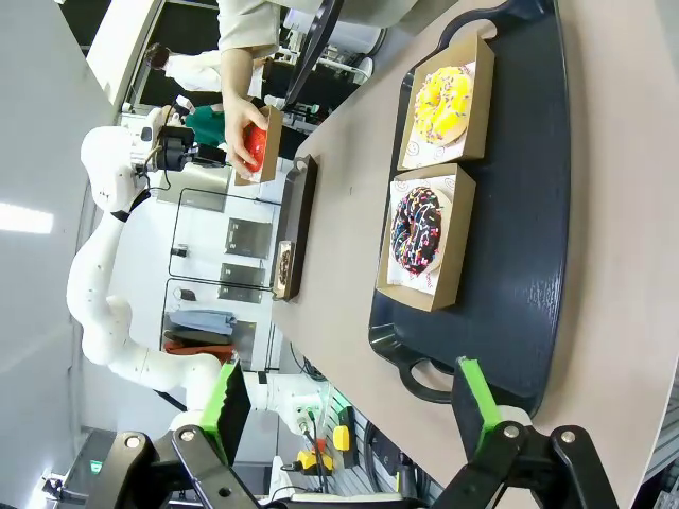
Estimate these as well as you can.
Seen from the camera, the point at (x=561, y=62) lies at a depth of 260 mm.
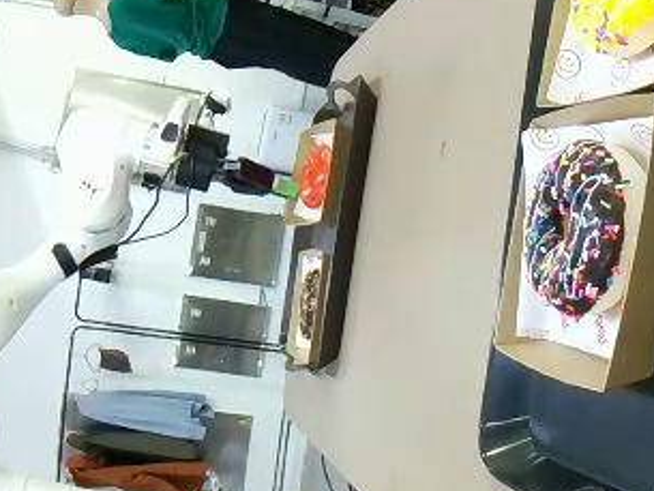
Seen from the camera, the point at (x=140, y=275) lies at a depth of 4252 mm.
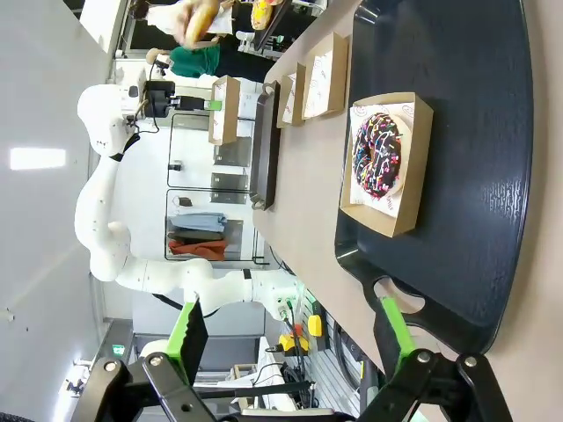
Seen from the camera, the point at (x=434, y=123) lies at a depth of 286 mm.
